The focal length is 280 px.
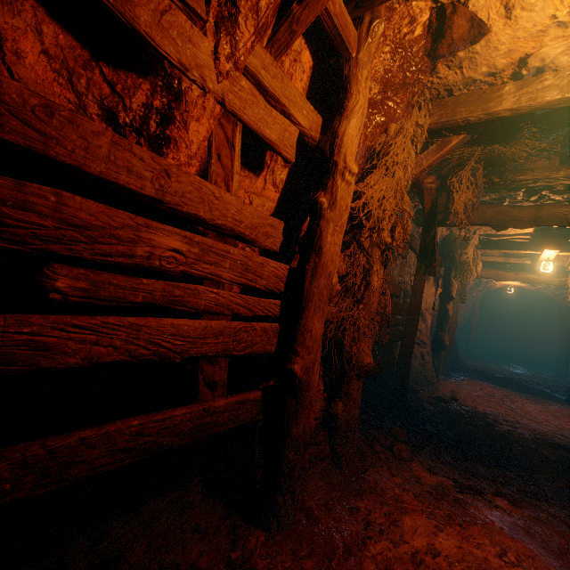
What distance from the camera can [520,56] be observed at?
2818 mm

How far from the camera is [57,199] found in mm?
1109

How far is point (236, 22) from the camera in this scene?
5.02 feet

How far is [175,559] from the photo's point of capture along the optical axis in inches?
74.4

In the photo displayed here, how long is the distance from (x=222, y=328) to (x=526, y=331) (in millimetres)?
24929

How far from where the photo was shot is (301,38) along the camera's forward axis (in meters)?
2.27

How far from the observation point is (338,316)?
3148 millimetres

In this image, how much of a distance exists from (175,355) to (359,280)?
7.09ft

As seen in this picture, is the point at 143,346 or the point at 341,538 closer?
the point at 143,346

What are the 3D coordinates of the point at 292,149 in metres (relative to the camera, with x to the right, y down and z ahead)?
(0.06, -1.03, 2.17)

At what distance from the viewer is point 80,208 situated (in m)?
1.17

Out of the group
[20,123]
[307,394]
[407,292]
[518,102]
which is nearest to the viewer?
[20,123]

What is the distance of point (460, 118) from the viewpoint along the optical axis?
3.17 metres

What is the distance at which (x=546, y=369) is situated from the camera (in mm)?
19172

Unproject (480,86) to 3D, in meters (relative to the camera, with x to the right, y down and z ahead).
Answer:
(2.23, -2.26, 3.26)

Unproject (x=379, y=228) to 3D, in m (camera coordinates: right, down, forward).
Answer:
(1.06, -0.63, 3.19)

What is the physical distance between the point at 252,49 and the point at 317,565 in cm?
347

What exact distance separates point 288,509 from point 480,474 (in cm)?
308

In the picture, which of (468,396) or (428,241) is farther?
(468,396)

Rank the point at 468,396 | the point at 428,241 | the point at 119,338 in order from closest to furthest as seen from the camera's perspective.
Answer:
1. the point at 119,338
2. the point at 428,241
3. the point at 468,396

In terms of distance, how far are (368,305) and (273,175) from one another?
169 centimetres

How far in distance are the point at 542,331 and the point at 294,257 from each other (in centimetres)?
2409

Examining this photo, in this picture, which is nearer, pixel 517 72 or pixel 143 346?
pixel 143 346
